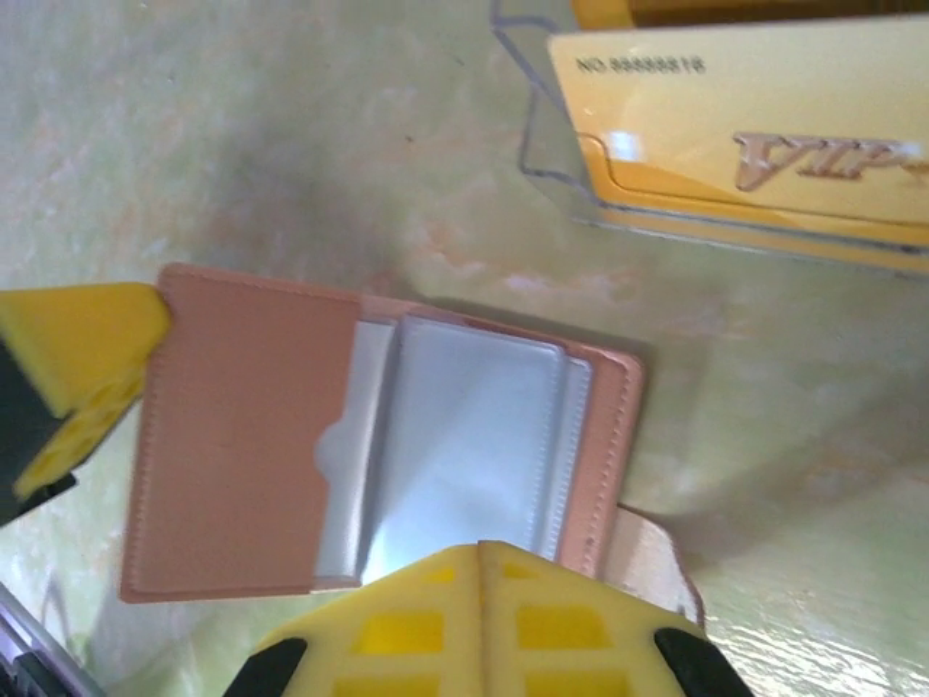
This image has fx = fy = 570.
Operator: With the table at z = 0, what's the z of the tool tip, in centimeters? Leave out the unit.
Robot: 7.2
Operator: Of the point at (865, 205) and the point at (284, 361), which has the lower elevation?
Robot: point at (865, 205)
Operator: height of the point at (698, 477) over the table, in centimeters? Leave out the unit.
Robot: 0.0
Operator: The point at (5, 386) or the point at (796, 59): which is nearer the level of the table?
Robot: point at (796, 59)
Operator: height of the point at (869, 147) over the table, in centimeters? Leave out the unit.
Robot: 3.1
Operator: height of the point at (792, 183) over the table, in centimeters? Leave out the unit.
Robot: 2.1
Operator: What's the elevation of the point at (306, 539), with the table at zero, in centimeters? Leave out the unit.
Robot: 3.0
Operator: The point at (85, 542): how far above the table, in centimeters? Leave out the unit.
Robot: 0.0
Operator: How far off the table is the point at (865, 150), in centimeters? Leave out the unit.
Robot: 3.0
